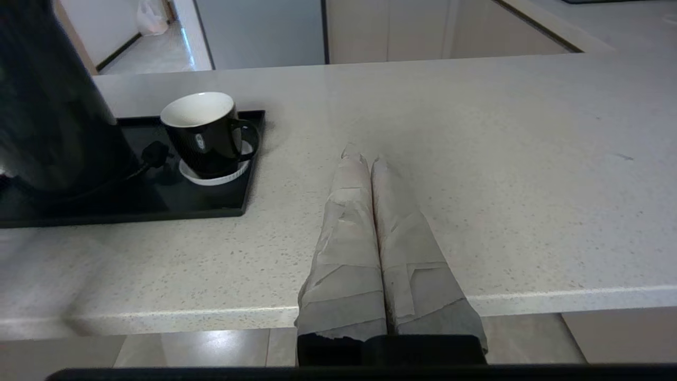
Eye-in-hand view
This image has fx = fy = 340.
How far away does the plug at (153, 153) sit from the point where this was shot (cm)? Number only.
46.0

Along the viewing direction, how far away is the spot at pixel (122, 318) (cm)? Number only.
32.1

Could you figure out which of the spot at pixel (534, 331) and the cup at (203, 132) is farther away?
spot at pixel (534, 331)

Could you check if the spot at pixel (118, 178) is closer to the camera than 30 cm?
no

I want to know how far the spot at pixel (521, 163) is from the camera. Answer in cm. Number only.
46.2

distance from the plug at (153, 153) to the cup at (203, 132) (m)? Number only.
0.113

